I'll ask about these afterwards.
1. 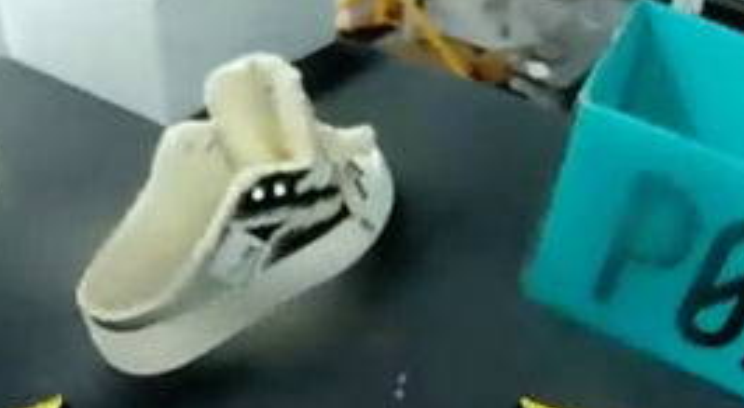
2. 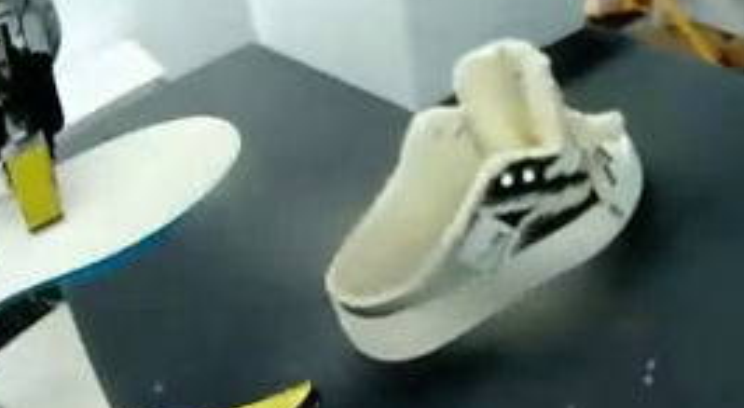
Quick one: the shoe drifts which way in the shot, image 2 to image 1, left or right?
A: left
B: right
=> A
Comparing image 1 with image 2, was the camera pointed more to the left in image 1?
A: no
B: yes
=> A
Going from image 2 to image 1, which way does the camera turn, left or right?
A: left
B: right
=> B
